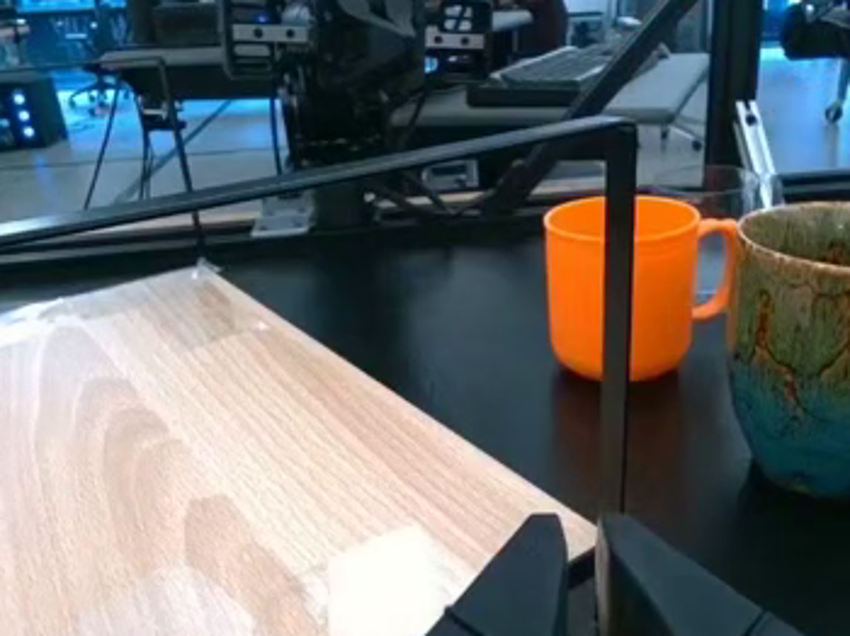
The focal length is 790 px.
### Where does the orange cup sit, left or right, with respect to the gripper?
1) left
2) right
2)

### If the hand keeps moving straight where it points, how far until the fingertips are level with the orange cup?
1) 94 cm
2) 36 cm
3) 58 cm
2)

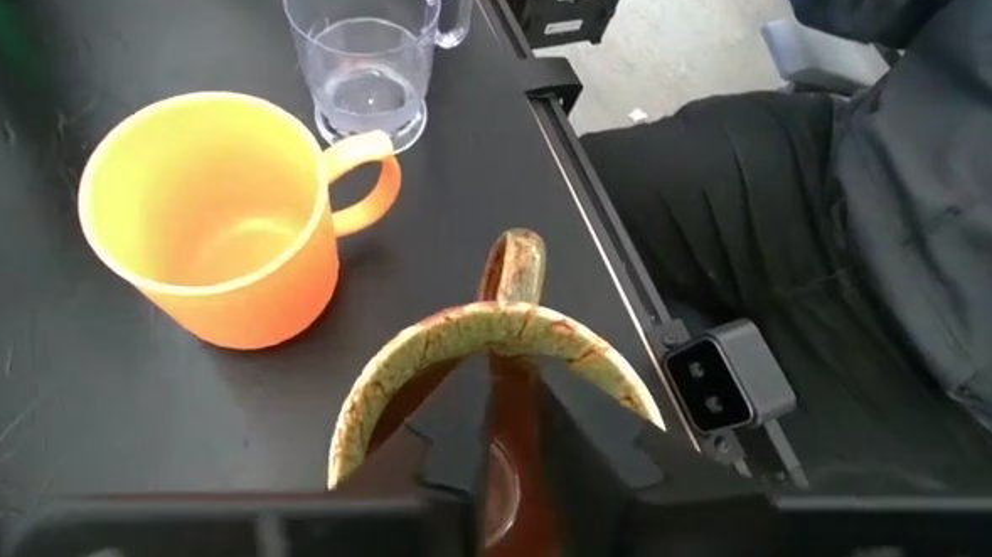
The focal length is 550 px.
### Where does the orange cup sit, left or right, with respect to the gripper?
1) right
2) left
2)

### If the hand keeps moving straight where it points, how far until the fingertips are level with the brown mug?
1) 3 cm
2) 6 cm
2)

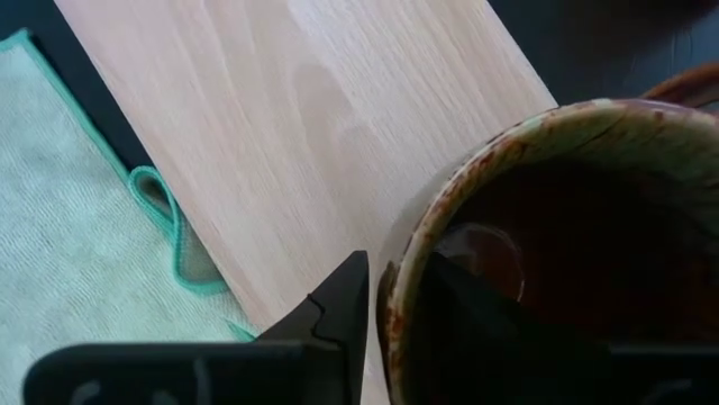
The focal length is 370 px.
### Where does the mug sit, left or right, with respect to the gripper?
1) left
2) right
2)

